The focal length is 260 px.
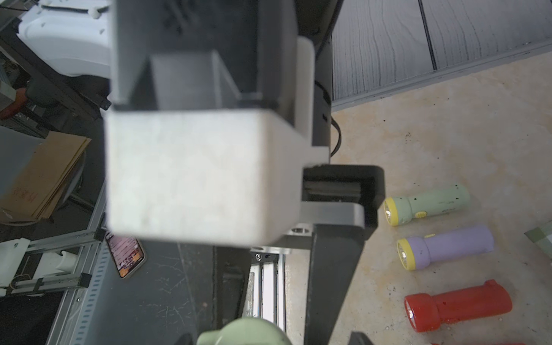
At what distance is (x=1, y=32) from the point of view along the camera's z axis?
26.5 centimetres

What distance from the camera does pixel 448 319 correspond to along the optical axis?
32.3 centimetres

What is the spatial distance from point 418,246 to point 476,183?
0.160 m

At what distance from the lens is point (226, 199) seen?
0.125 feet

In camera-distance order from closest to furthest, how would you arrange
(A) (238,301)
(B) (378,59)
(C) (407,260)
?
(A) (238,301)
(C) (407,260)
(B) (378,59)

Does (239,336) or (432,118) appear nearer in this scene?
(239,336)

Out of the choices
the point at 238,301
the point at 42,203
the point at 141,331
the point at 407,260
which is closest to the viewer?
the point at 238,301

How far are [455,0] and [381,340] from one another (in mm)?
579

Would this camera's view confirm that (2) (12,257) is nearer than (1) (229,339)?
No

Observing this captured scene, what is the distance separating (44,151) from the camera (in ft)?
3.580

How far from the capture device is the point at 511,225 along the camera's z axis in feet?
1.235

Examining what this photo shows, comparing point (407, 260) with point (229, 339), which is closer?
point (229, 339)

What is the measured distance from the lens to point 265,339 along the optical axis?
0.085m

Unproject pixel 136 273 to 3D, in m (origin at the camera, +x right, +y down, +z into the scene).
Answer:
(-0.322, 0.219, 0.574)

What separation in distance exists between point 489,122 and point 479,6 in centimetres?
21.5

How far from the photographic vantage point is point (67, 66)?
27.8cm

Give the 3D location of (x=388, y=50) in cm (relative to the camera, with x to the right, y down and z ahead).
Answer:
(24.7, -24.6, 58.4)

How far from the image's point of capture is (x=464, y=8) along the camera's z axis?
517mm

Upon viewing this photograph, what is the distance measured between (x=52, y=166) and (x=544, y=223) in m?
1.453

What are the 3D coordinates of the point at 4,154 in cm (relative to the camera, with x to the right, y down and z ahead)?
(-111.3, -6.7, 104.5)

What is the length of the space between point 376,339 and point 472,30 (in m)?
0.588

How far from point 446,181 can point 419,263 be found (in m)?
0.159

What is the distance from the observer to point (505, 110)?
468mm
